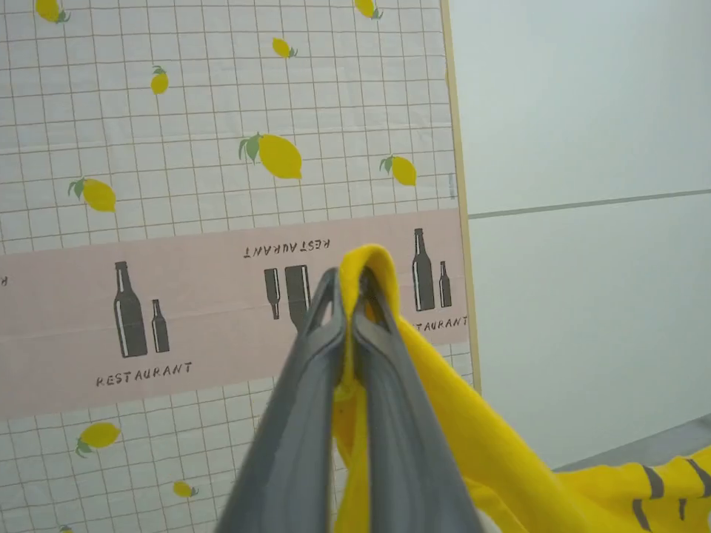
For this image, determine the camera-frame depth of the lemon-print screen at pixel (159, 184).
About 63.4 cm from the camera.
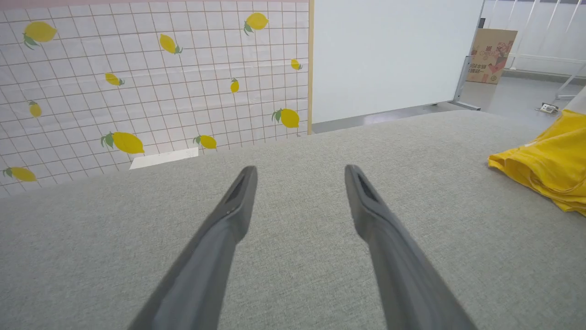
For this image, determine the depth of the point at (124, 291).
About 16.8 cm from the camera.
